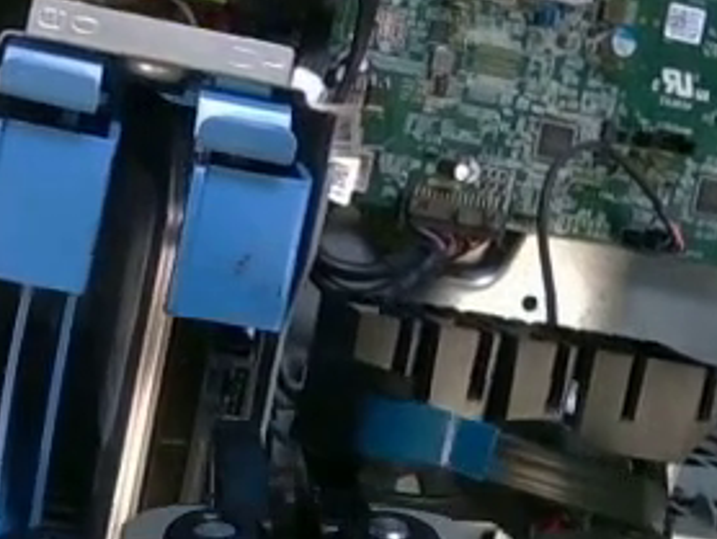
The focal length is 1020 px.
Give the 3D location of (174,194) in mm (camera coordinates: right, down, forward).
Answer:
(-32, -13, 176)

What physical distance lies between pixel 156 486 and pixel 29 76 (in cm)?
7.6

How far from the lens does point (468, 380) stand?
10.19 inches

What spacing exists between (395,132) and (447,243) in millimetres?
38

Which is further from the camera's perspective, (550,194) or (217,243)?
(550,194)

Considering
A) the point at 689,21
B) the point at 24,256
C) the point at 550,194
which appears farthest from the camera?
the point at 689,21

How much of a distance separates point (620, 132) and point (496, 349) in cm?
11.5

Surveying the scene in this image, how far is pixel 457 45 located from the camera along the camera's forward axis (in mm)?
321

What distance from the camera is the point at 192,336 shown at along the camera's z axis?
177mm

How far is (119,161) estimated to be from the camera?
185mm

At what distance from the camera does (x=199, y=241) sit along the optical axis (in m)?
0.168

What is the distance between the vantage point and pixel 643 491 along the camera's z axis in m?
0.266

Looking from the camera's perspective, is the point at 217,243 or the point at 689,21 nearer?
the point at 217,243

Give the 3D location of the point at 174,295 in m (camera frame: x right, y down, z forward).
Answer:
(-0.031, 0.004, 0.169)

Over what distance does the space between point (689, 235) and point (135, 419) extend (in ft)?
0.764

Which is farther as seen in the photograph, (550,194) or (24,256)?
(550,194)

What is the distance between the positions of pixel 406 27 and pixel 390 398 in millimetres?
123

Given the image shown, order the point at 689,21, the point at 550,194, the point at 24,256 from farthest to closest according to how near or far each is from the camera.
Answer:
the point at 689,21
the point at 550,194
the point at 24,256

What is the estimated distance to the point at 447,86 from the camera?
0.322 meters

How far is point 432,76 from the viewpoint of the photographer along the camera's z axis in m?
0.320

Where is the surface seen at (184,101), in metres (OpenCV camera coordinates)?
(-0.031, -0.030, 0.180)

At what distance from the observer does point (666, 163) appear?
0.348m

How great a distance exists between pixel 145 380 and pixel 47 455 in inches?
1.82
